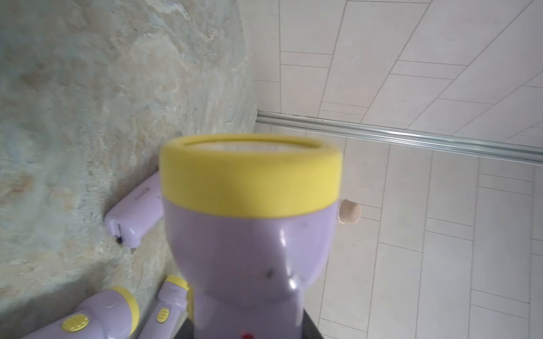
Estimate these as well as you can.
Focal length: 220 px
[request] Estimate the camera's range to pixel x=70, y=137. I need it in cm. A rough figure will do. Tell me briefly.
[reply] Looks like 14cm.
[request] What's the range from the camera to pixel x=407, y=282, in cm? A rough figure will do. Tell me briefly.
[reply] Its depth is about 63cm.
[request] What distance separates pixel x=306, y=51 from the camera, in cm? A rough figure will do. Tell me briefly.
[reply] Pixel x=306, y=51 sits about 53cm away.
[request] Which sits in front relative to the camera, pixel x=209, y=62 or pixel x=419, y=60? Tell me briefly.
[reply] The nearer one is pixel x=209, y=62.
